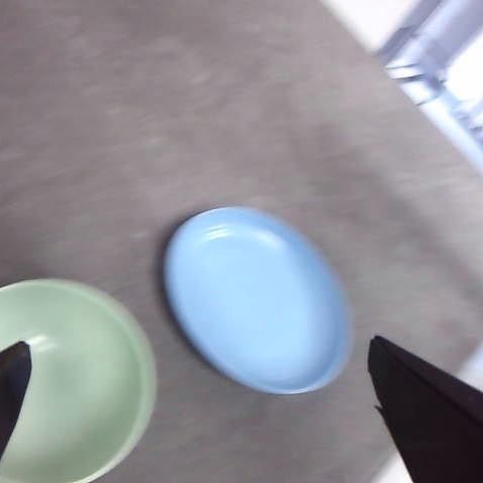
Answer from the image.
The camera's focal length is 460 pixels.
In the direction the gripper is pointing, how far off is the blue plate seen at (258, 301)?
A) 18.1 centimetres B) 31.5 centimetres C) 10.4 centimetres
B) 31.5 centimetres
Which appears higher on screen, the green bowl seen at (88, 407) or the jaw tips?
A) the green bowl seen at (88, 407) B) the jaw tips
B) the jaw tips
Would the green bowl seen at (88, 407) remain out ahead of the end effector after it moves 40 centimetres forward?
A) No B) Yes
A) No
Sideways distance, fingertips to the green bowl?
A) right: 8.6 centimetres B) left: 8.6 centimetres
B) left: 8.6 centimetres
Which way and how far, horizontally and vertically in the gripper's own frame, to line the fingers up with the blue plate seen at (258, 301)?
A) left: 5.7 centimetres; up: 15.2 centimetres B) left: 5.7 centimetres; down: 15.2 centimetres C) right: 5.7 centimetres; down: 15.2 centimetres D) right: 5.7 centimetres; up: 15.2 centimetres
C) right: 5.7 centimetres; down: 15.2 centimetres
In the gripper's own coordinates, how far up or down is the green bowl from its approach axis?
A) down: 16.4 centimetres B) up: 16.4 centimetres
A) down: 16.4 centimetres
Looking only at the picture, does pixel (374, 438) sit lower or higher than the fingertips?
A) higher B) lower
B) lower
